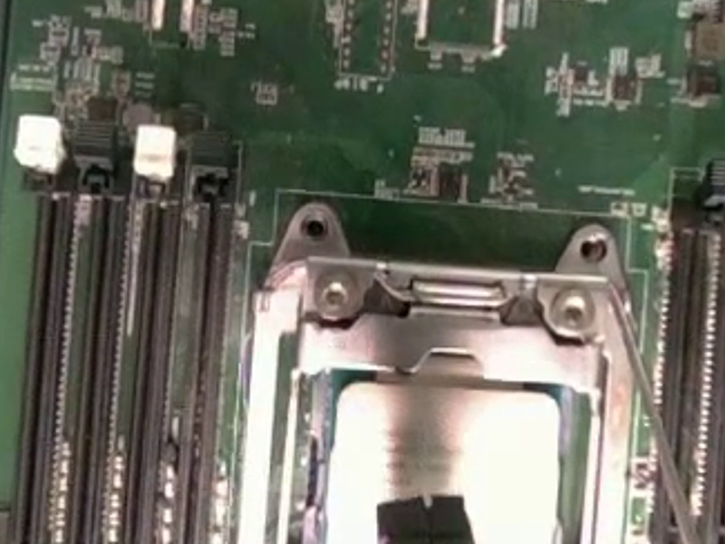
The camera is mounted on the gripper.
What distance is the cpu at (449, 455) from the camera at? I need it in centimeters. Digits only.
17.1
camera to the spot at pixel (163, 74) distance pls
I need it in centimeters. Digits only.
17.1
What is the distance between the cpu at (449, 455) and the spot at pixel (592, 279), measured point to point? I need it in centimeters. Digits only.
4.4
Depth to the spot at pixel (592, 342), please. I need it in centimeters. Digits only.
17.3
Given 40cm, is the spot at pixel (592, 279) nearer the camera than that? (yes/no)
yes
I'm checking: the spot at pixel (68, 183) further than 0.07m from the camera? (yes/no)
yes
